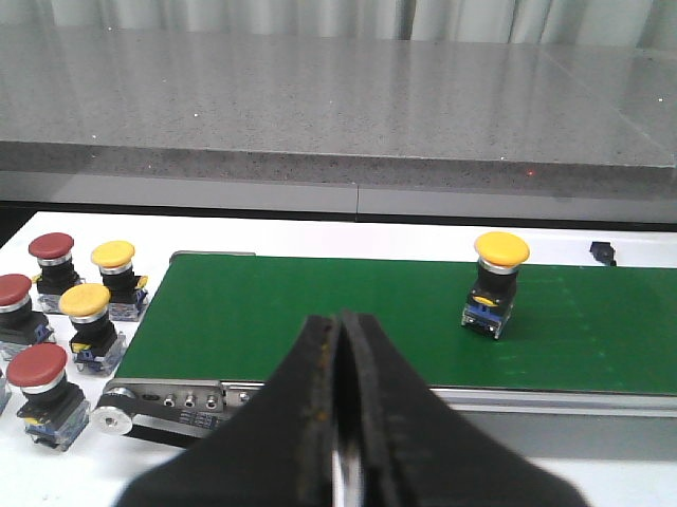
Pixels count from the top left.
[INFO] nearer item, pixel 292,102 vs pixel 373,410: Pixel 373,410.
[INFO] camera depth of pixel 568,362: 38 centimeters.
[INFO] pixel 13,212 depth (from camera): 68 centimeters.
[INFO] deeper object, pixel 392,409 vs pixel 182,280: Pixel 182,280.
